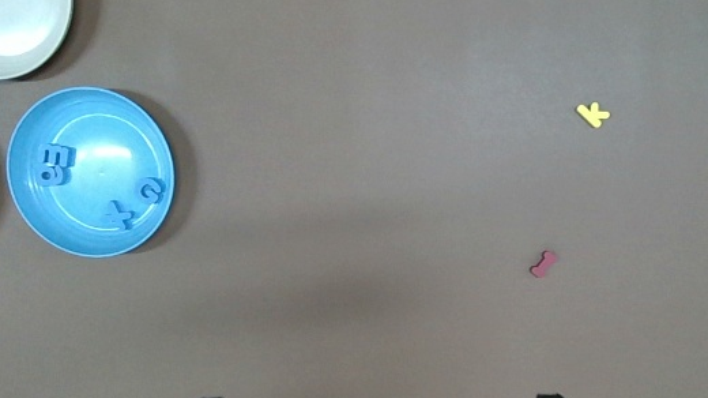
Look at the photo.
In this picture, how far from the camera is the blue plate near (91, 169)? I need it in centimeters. Its depth is about 63.2 cm.
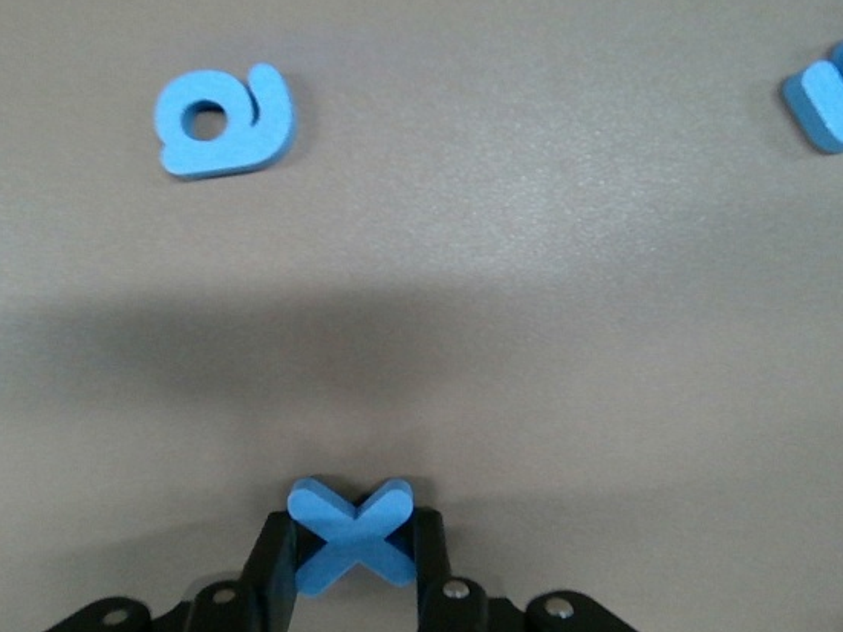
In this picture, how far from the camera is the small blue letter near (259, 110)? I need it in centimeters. Its depth is about 14.4 cm.
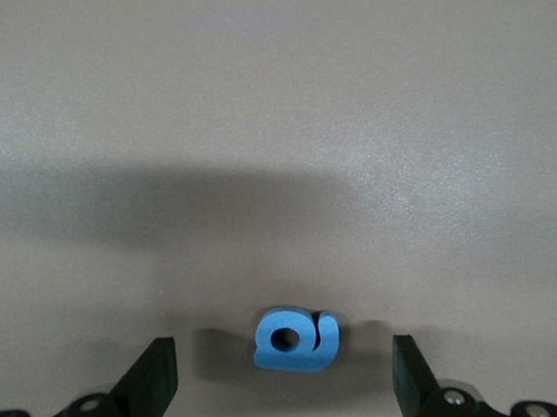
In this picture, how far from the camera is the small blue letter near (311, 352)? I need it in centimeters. Its depth is about 15.4 cm.
